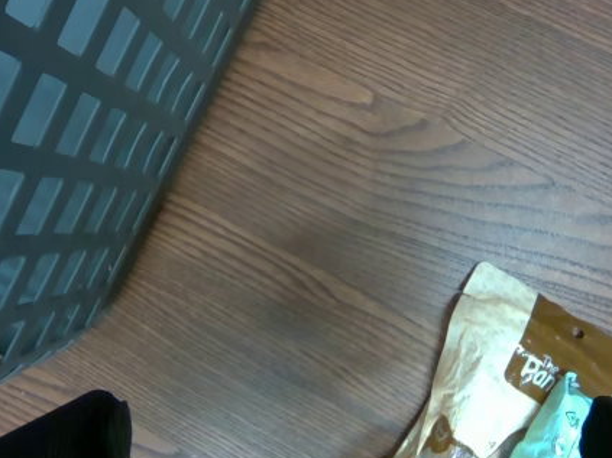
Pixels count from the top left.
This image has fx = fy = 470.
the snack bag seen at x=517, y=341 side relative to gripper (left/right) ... Right.
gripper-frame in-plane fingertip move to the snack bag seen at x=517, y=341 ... 4.1 in to the right / 4.1 in down.
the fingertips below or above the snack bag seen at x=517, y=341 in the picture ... Below.
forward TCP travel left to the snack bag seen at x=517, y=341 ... 6.5 in.
